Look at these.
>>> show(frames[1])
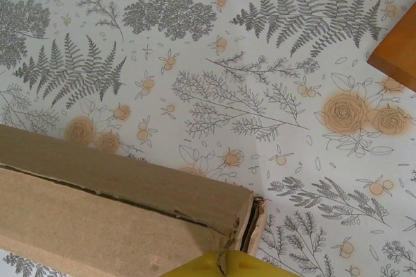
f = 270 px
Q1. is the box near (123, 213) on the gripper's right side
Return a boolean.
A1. false

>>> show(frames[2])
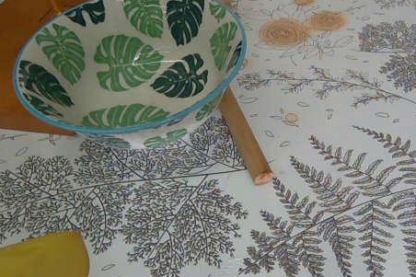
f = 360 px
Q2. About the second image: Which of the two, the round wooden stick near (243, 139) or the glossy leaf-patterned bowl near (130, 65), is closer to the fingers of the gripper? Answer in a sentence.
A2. Between the glossy leaf-patterned bowl near (130, 65) and the round wooden stick near (243, 139), the end-of-arm tool is nearest to the round wooden stick.

